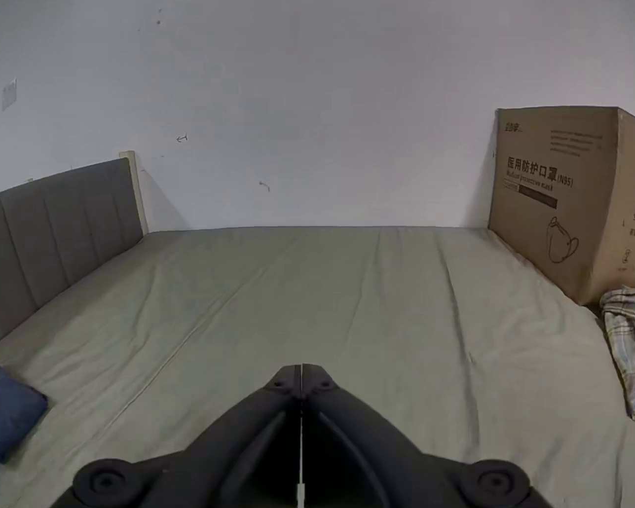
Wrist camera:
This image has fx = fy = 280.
- Find which of point (95, 199) and point (457, 453) lies farther from the camera.
- point (95, 199)
- Camera-wise, point (430, 188) or point (248, 347), which is closer?
- point (248, 347)
- How much distance separates the camera from point (84, 74) in mm? No need to be exact.
- 820 millimeters
- depth from camera for point (108, 261)
(in mm) No need to be exact.
- 836 millimeters
